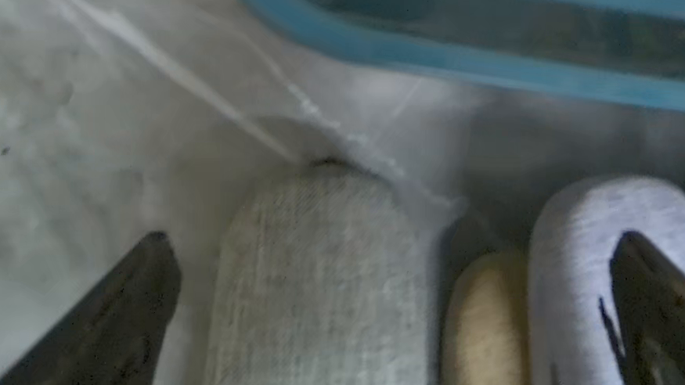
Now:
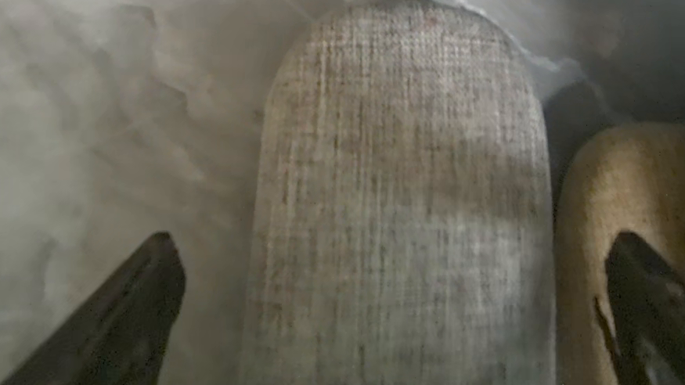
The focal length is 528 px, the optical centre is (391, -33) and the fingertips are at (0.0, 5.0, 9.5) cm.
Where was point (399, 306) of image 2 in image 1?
out of view
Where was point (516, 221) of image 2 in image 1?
[395, 334]
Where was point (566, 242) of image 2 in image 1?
[448, 346]
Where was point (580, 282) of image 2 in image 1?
[452, 378]
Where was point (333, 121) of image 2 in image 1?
[267, 264]
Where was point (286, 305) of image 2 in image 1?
out of view
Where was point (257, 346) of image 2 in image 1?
out of view
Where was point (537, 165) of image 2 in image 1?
[414, 291]
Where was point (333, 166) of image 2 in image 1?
[265, 298]
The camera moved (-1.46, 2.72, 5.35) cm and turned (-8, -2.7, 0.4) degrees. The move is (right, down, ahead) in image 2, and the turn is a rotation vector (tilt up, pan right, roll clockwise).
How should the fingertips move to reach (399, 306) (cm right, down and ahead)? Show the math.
In image 1: out of view, so can't triangulate
Estimated depth ≈ 8.9 cm
Right of the camera ≈ 0.2 cm
Down from the camera ≈ 5.4 cm
From the fingertips = (right, down, depth) − fingertips = (0.2, 5.4, 8.9) − (0.0, 5.0, 9.5) = (0.2, 0.4, -0.6) cm
Between the fingers? yes
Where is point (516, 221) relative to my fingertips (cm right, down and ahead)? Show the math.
In image 1: (395, 334)
Lens distortion: small
Without the rotation = (395, 334) rotated by (8, 2.7, -0.4) degrees = (421, 234)
Shift in x = 421 − 516 = -95 px
Pixels from centre = 421 − 391 = 30 px
Depth = (focal length × move right − pixels from centre × move ahead) / shift = (528 × (-1.46) − 30 × 5.35) / (-95) = (-770.88 − 160.5) / (-95) = -931.38 / (-95) = 9.8 cm
Right of the camera ≈ 2.3 cm
Down from the camera ≈ 4.4 cm
From the fingertips = (right, down, depth) − fingertips = (2.3, 4.4, 9.8) − (0.0, 5.0, 9.5) = (2.3, -0.6, 0.3) cm
Between the fingers? maybe
